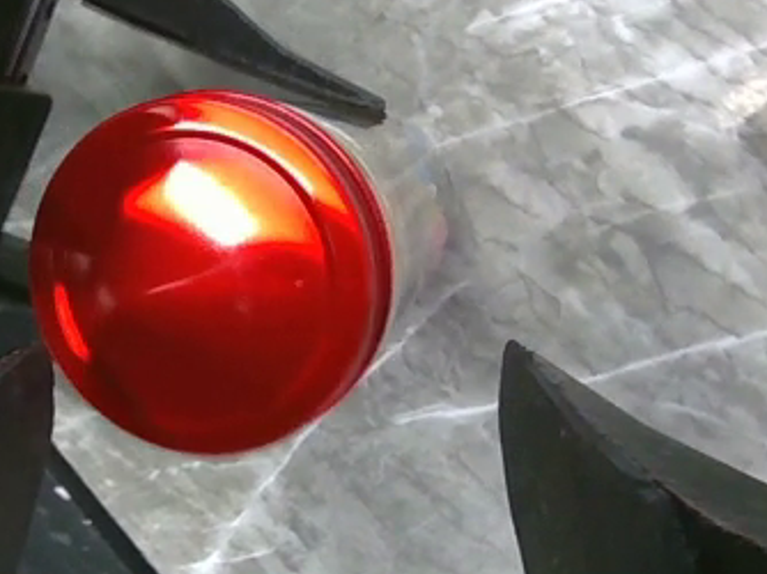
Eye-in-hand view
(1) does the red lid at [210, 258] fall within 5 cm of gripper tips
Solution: Yes
